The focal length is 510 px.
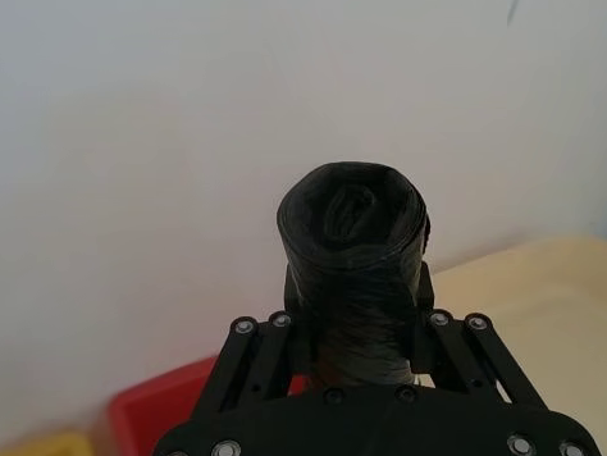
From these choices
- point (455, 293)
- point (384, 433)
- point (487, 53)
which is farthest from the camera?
point (455, 293)

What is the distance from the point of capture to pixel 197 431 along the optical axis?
0.11 m

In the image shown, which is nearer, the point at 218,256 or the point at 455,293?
the point at 218,256

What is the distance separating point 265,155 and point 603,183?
1.783ft

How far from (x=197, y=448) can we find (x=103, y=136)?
0.708 ft

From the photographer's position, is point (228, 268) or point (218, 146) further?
point (228, 268)

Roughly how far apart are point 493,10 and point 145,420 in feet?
1.35

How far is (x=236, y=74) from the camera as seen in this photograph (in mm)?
303

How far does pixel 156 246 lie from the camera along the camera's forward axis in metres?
0.33

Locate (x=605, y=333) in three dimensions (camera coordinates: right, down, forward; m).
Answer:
(0.358, 0.126, 0.568)

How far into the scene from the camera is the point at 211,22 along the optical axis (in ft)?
0.92

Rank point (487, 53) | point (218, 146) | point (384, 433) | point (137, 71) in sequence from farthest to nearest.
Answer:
point (487, 53)
point (218, 146)
point (137, 71)
point (384, 433)

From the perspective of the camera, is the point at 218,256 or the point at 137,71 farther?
the point at 218,256

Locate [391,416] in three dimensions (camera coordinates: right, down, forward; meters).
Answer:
(0.019, 0.041, 0.108)

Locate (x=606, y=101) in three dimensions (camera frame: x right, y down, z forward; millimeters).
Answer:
(349, -146, 555)

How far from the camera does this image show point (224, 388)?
0.14 metres

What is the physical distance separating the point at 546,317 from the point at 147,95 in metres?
0.52

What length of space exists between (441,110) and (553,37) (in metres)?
0.14

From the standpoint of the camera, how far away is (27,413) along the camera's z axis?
1.068ft

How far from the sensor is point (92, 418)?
35.8 centimetres

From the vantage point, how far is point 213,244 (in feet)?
1.16

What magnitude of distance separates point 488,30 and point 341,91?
0.478 feet

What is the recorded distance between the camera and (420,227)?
0.14m
